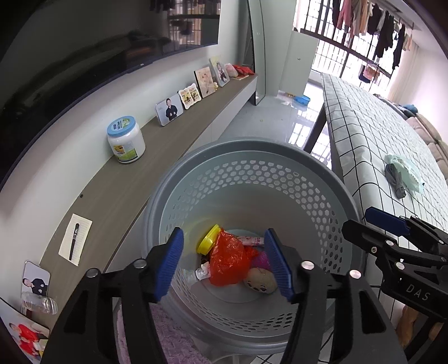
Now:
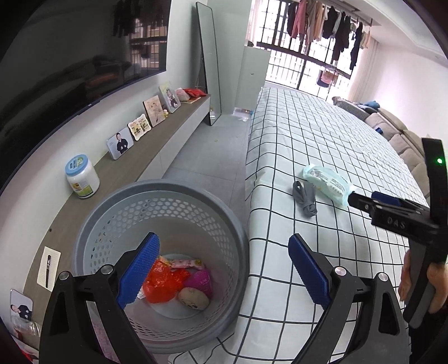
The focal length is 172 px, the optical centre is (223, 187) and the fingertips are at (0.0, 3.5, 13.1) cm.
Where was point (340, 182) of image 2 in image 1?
[416, 172]
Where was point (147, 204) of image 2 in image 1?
[231, 167]
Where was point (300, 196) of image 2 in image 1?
[393, 178]
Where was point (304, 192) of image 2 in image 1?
[396, 175]
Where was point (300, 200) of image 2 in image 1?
[392, 182]
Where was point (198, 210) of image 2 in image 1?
[293, 175]
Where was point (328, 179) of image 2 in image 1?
[409, 167]
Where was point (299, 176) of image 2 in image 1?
[386, 161]
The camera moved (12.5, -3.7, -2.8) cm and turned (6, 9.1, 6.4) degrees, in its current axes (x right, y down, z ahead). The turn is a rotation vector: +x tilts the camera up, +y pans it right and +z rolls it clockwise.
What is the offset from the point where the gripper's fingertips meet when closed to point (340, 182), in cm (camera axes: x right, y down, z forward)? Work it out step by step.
Same point in image 1: (416, 172)
Lens distortion: too large to triangulate
Depth ~ 24.4 cm
Right of the camera ~ 19.8 cm
Down from the camera ~ -0.8 cm
Offset = (right, down, depth) - fingertips = (19.8, -0.8, 24.4) - (0.0, 3.5, 13.1) = (19.8, -4.3, 11.3) cm
Is that point where the fingertips would close? no
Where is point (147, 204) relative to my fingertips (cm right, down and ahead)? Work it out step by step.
Same point in image 1: (231, 167)
Lens distortion: too large to triangulate
Depth ~ 29.7 cm
Right of the camera ~ -14.3 cm
Down from the camera ~ 3.2 cm
Offset = (right, down, depth) - fingertips = (-14.3, 3.2, 29.7) - (0.0, 3.5, 13.1) = (-14.3, -0.3, 16.6) cm
Is that point where the fingertips would close? no
